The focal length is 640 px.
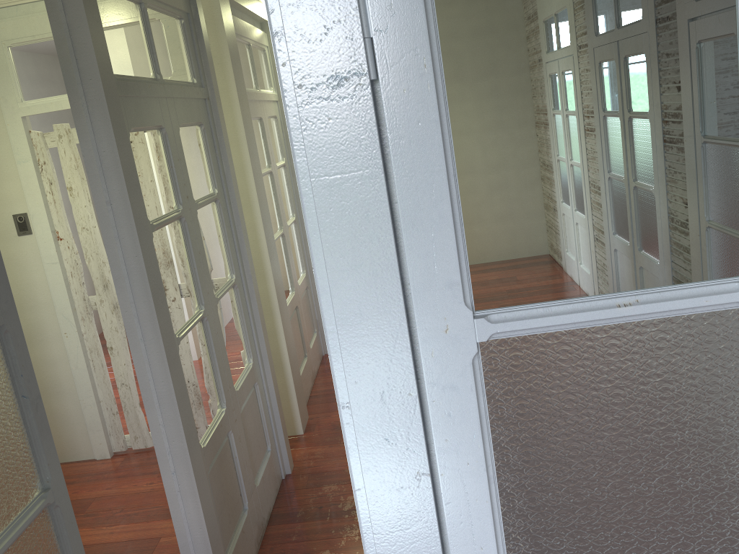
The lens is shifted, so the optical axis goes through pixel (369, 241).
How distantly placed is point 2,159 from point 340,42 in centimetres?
366

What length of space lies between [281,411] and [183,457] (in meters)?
1.34

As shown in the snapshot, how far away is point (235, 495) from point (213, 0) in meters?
2.54

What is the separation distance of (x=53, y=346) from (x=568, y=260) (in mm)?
3902

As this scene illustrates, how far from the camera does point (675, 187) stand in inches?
32.0

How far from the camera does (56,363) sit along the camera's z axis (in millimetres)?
4004

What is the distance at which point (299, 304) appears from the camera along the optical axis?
4.65 metres

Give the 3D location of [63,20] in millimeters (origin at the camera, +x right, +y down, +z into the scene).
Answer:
(-938, -676, 1957)

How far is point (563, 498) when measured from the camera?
0.91 m

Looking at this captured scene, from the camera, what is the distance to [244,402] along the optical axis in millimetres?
3069

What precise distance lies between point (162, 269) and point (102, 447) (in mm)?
1257

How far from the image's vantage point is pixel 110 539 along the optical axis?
3.25 m

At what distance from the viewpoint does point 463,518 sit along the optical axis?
91 cm

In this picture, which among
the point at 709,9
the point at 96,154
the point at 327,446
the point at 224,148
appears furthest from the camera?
the point at 327,446

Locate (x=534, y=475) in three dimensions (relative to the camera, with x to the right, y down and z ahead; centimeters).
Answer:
(23, 33, 91)

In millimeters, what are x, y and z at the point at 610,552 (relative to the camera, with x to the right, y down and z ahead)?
(350, 452, 927)

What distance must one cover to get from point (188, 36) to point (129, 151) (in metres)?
1.13

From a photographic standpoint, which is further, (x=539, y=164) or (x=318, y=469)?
(x=318, y=469)

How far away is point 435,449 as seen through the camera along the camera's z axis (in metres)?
0.89

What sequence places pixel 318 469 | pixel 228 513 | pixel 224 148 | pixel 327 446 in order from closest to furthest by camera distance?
pixel 228 513, pixel 224 148, pixel 318 469, pixel 327 446

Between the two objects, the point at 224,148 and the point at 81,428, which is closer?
the point at 224,148

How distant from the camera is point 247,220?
3743 millimetres

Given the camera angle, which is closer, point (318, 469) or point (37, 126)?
point (318, 469)
